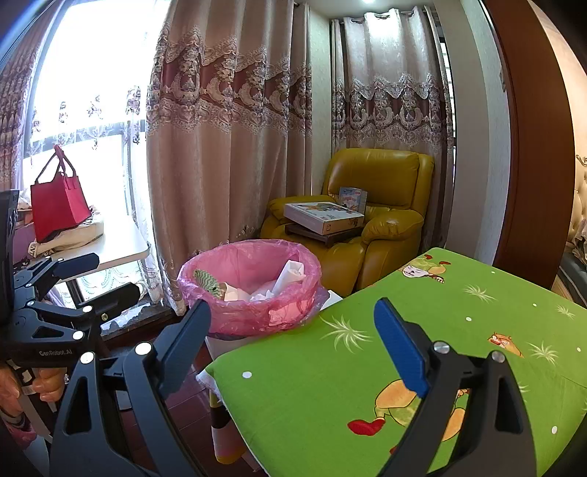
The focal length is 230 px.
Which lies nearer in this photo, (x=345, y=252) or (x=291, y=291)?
(x=291, y=291)

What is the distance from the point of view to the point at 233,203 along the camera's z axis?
1.373 metres

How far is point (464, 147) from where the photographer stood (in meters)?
1.060

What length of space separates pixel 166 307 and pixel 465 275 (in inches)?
57.41

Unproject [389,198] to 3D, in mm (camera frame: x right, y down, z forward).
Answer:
(655, -289, 1420)

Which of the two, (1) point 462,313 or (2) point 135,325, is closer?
(1) point 462,313

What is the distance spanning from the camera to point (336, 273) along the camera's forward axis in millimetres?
1032

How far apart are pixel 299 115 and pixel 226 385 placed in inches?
66.77

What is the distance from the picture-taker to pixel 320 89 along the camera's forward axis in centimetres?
159.5

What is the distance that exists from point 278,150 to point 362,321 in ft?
4.677

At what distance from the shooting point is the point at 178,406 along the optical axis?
2.312 ft

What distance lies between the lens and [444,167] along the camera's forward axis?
52.61 inches

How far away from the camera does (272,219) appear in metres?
1.431

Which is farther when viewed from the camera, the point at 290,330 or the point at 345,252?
the point at 345,252

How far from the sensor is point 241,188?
54.59 inches

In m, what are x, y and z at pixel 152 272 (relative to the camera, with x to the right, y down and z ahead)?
(-0.810, 0.176, 1.123)

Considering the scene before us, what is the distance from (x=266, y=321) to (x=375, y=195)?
1411 millimetres

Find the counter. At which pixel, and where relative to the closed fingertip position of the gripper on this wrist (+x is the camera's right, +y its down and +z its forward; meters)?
[452,309], offset (0.259, 0.074, 0.161)
